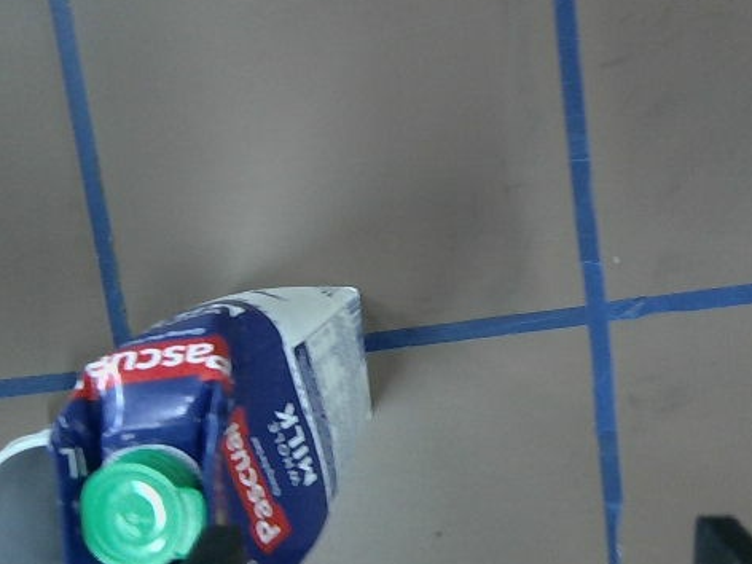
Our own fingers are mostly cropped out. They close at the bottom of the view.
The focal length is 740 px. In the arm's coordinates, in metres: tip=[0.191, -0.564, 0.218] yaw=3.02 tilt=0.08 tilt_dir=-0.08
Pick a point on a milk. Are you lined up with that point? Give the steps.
Milk: pixel (239, 430)
Where the gripper would land: (469, 343)
Offset right in the image ≈ -0.070 m
Offset up in the image ≈ 0.004 m
Image right, in the arm's axes = (cos(yaw), sin(yaw)) = (cos(3.02), sin(3.02)) = (-0.993, 0.121)
Image up, in the arm's axes = (-sin(yaw), cos(yaw)) = (-0.121, -0.993)
Move = offset right · image right + offset up · image up = -0.070 · (-0.993, 0.121) + 0.004 · (-0.121, -0.993) = (0.069, -0.012) m
Goal = tip + move = (0.191, -0.564) + (0.069, -0.012) = (0.260, -0.576) m
Length of the move = √(0.069² + (-0.012)²) = 0.070 m
Lined up (within 0.02 m)? 0.070 ≥ 0.02, so no
